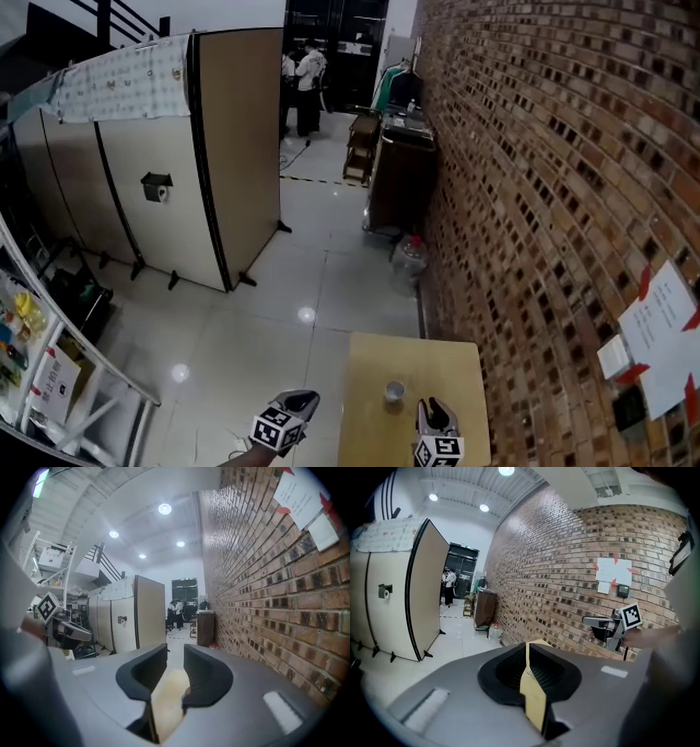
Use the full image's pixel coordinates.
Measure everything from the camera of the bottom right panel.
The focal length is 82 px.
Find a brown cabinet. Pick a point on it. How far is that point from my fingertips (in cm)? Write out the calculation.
Where the fingertips would meet: pixel (531, 641), depth ≈ 11.0 cm
Brown cabinet: pixel (484, 609), depth ≈ 177.2 cm
Ahead = object depth - fingertip depth = 177.2 - 11.0 = 166.2 cm
Right of the fingertips ≈ -94.5 cm
Down from the fingertips ≈ 9.1 cm
Distance = sqrt(ahead^2 + right^2 + down^2) = sqrt(166.2^2 + (-94.5)^2 + 9.1^2) = 191.4 cm
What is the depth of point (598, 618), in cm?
21.0
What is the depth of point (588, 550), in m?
0.60
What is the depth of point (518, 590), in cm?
139.7
